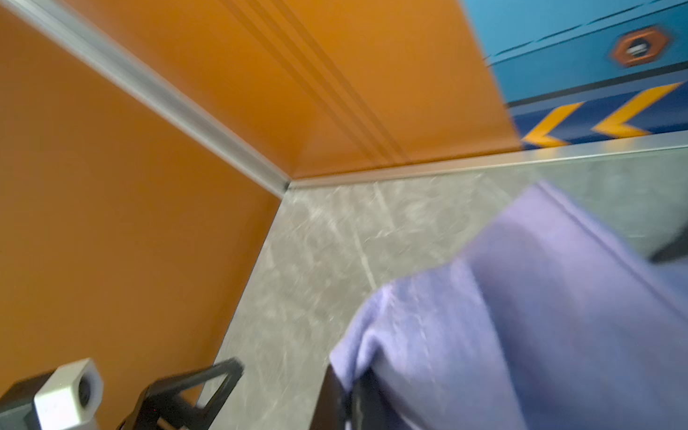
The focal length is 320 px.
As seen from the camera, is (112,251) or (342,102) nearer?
(342,102)

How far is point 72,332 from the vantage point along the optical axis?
59.0cm

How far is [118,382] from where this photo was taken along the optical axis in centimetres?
63.9

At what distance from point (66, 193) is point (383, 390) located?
0.71 m

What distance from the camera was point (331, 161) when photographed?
0.72 m

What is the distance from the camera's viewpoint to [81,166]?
0.59 m

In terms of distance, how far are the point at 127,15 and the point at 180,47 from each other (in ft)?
0.28

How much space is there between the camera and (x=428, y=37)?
0.37 meters

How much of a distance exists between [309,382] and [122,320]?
407mm

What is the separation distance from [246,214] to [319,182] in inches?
8.65

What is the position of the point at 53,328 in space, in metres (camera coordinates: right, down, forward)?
(-0.507, 0.185, 0.572)

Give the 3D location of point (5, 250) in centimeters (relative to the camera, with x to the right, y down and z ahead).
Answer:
(-55.0, 5.3, 52.7)

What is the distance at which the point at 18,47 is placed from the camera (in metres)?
0.53

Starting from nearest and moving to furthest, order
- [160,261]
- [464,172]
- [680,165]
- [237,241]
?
[680,165] < [464,172] < [160,261] < [237,241]

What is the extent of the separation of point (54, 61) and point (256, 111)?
35.2cm

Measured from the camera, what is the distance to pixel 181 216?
0.72 meters

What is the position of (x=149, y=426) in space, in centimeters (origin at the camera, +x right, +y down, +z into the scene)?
(-16.1, 16.4, 27.4)

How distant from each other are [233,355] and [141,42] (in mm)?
590

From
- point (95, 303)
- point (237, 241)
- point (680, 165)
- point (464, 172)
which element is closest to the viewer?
point (680, 165)

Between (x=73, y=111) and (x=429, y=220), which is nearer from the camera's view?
(x=429, y=220)

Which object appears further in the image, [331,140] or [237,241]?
[237,241]

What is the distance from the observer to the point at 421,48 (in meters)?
0.38

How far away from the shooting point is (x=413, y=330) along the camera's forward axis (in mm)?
88
